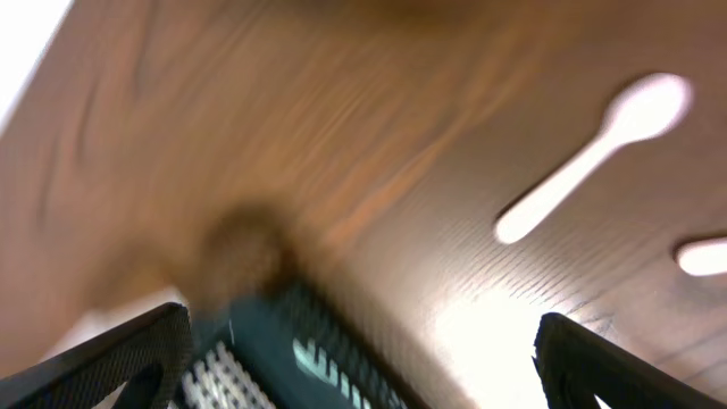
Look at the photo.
The approach depth from the fingertips to the white utensil handle at (541, 200) is about 18.6 centimetres.
The white plastic spoon at (700, 255) sits 29.6 centimetres from the gripper's fingertips.
Laterally, the white utensil handle at (541, 200) lies away from the gripper tips by 13.8 centimetres to the right.
